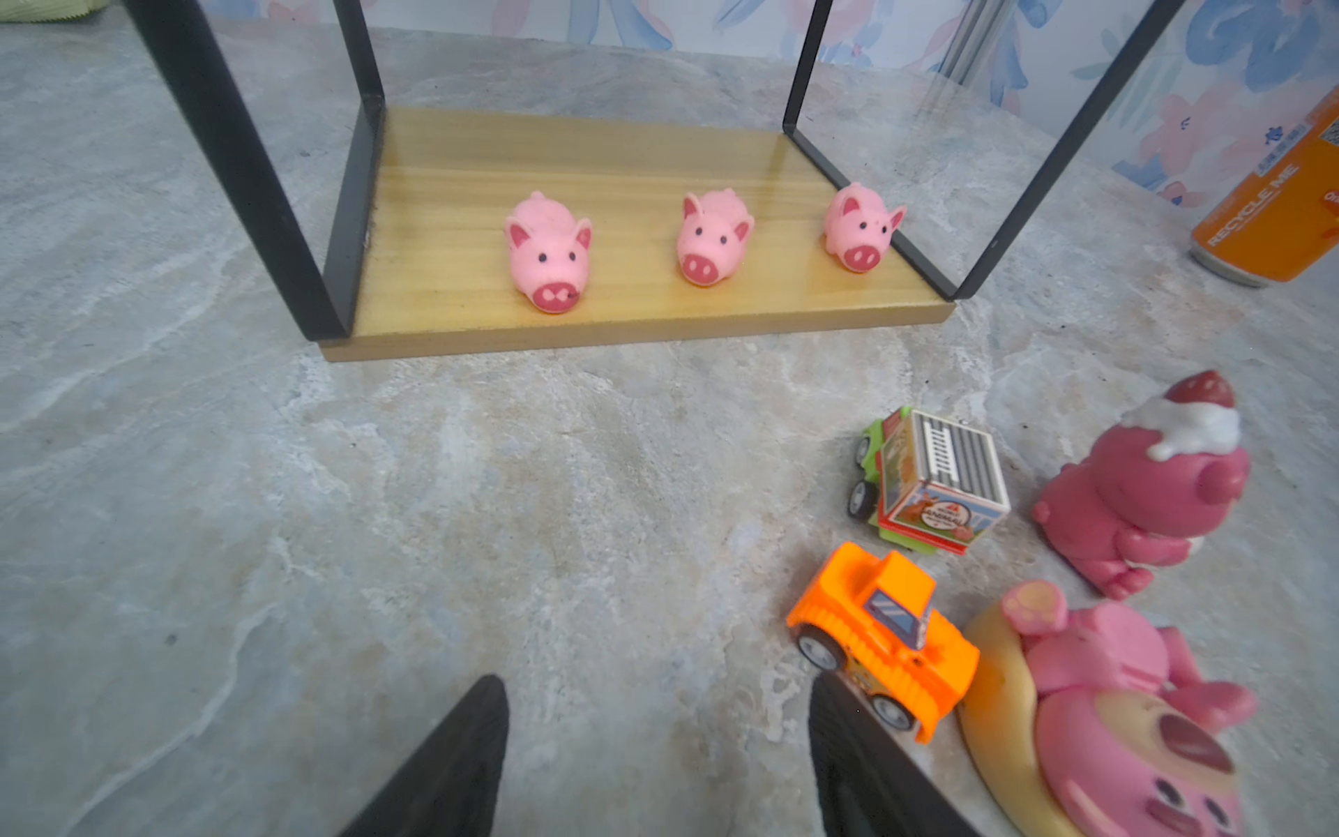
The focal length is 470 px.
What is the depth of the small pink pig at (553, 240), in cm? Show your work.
Real size ≈ 3.7 cm
Edge pixels: (523, 293), (570, 212)
Size in the image = √((570 − 523)² + (293 − 212)²) = 94 px
Distance from the camera = focal length × real size / size in the image = 470 × 3.7 / 94 = 18.5 cm
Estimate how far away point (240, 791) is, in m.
0.10
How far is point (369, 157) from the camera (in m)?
0.24
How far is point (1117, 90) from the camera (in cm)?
17.4
